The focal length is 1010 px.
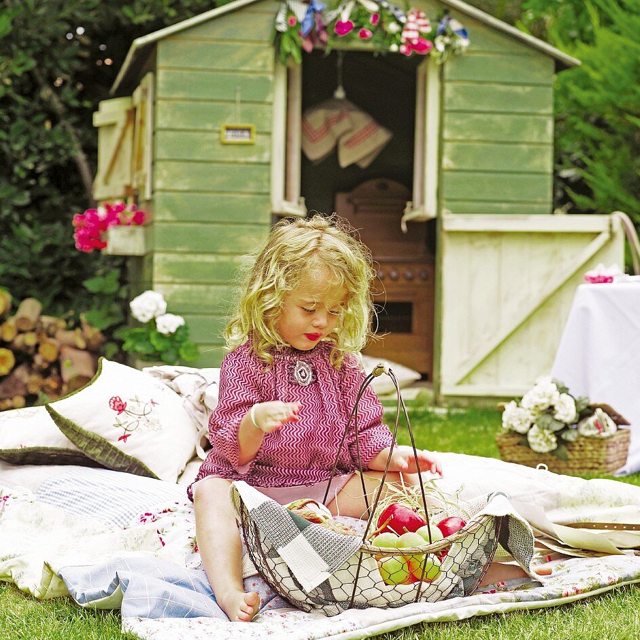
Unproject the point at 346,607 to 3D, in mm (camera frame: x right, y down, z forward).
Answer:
(59, 638, 2235)

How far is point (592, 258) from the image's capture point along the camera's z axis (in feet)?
21.7

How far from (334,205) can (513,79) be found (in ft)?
7.42

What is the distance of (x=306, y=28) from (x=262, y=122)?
2.09 feet

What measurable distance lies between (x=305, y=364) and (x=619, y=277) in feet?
8.93

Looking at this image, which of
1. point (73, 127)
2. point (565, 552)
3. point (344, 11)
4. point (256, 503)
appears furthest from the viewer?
point (73, 127)

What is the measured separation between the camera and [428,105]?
21.8 feet

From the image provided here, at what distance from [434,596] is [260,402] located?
0.69 meters

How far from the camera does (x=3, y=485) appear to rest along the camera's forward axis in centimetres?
352

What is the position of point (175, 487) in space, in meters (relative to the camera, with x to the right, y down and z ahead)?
(-0.47, 0.55, 3.30)

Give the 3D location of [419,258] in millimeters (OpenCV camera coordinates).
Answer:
(777, -479, 7893)

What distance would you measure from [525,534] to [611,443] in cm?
218

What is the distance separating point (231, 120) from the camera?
21.0 feet

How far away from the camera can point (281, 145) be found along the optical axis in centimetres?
652

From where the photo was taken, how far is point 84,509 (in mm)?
3160

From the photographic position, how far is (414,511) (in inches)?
93.2

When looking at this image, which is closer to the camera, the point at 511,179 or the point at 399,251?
the point at 511,179

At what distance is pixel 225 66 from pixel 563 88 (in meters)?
3.28

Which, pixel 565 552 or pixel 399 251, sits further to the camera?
pixel 399 251

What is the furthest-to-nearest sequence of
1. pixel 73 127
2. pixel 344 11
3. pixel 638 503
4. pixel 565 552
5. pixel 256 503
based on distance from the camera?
pixel 73 127, pixel 344 11, pixel 638 503, pixel 565 552, pixel 256 503

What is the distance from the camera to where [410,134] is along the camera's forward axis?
28.4ft

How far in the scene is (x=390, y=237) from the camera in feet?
26.8

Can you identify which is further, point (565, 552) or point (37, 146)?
point (37, 146)
